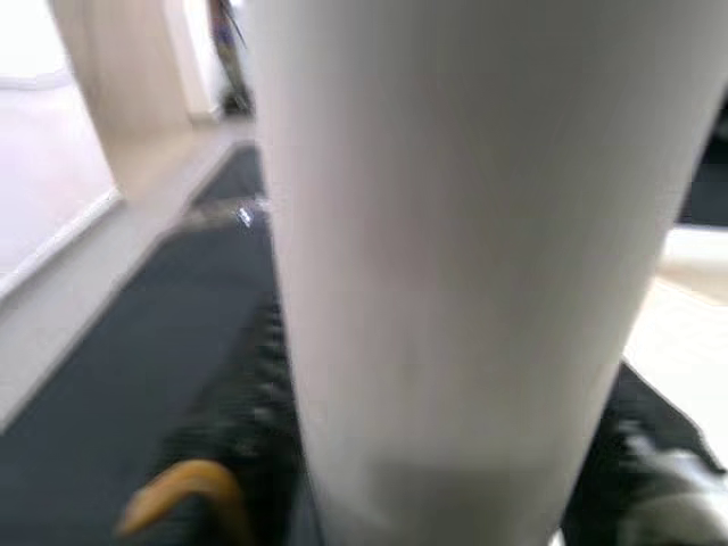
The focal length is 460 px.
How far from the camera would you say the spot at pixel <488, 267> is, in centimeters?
Maybe 4.6 centimeters.
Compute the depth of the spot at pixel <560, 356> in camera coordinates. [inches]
About 2.1 inches.
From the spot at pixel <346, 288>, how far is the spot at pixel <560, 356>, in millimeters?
Straight line: 26 millimeters.
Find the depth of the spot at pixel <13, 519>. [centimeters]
It's about 23.0 centimeters away.
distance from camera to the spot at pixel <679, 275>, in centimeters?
That's 32.1 centimeters.
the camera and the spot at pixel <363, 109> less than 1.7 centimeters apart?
Nope.
